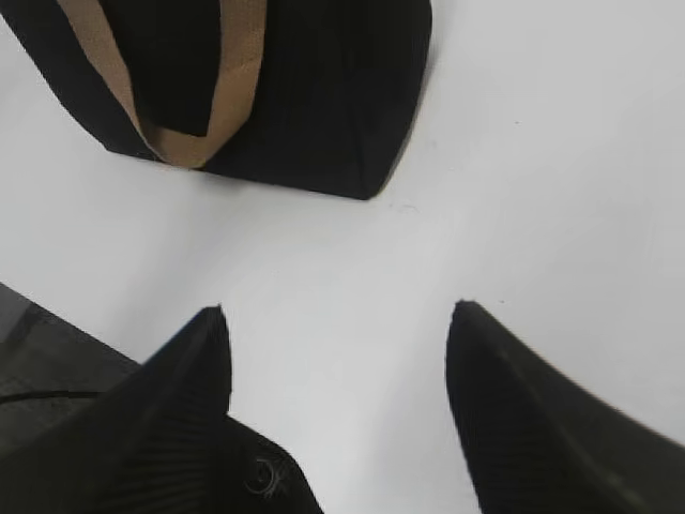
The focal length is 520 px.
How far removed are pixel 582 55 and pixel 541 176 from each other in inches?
4.05

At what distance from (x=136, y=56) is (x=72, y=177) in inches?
6.99

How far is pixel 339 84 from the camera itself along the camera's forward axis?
0.292 metres

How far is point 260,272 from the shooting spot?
38.7 centimetres

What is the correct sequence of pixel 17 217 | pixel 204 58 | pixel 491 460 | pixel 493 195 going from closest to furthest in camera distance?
pixel 491 460 < pixel 204 58 < pixel 493 195 < pixel 17 217

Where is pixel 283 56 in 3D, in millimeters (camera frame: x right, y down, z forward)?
(-33, -98, 286)

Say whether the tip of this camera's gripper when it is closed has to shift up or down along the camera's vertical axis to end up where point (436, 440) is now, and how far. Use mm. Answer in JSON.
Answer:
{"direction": "down", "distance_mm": 99}

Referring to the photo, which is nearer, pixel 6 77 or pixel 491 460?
pixel 491 460

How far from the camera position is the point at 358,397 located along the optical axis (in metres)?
0.342

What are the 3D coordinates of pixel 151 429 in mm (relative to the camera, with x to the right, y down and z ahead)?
(-27, 27, 73)

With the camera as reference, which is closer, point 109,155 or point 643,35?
point 643,35

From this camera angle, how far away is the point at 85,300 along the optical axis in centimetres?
41.0

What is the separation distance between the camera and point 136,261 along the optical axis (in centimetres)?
41.3

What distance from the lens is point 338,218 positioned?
0.389 meters

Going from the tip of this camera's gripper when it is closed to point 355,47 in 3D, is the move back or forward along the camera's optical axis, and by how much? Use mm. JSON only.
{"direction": "forward", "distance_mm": 160}

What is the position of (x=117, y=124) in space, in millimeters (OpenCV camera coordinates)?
(-176, -87, 409)

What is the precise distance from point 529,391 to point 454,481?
26.4cm

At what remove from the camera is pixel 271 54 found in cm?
28.8

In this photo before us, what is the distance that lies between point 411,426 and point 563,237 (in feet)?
0.520

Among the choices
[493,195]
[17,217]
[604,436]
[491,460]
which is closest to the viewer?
[604,436]

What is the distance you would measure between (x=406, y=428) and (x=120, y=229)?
0.270 m

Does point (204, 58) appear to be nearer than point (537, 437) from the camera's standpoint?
No

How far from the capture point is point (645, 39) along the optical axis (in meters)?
0.385

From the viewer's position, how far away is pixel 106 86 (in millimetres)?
364

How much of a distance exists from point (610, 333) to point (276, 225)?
0.237 meters

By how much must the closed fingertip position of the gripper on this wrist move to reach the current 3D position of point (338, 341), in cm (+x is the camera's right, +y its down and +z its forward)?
(-0.3, 4.5, 23.6)

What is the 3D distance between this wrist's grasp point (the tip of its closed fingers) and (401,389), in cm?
23.1
